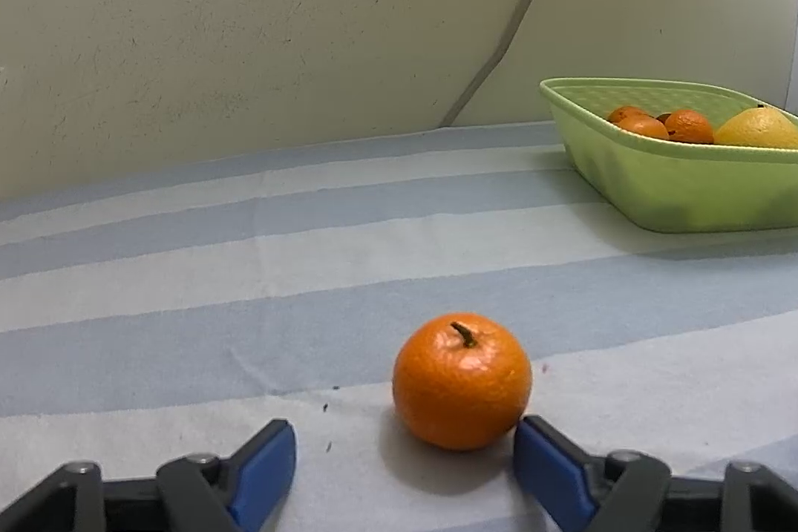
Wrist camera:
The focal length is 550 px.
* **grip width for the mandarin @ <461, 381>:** 4.1 cm
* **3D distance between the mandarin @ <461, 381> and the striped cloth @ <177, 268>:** 18.4 cm
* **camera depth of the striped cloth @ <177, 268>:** 26.8 cm
